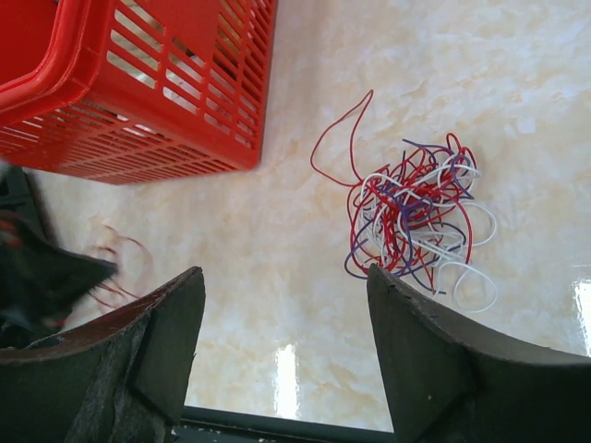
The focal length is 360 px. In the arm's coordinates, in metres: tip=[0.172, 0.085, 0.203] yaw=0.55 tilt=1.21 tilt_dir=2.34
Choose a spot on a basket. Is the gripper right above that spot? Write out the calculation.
Basket: at (124, 91)
Where the gripper would land: (400, 303)
Error right in the picture ~ -0.123 m
Error up in the picture ~ 0.128 m
Picture right, in the arm's axes = (cos(yaw), sin(yaw)) = (cos(0.55), sin(0.55)) = (0.853, 0.523)
Picture up, in the arm's axes = (-sin(yaw), cos(yaw)) = (-0.523, 0.853)
Move = error right * picture right + error up * picture up = -0.123 * (0.853, 0.523) + 0.128 * (-0.523, 0.853) = (-0.172, 0.045) m
Target = tip + move = (0.172, 0.085) + (-0.172, 0.045) = (0.000, 0.130) m
Length of the move = sqrt((-0.172)**2 + 0.045**2) = 0.178 m
Lined up (within 0.02 m)? 0.178 >= 0.02, so no
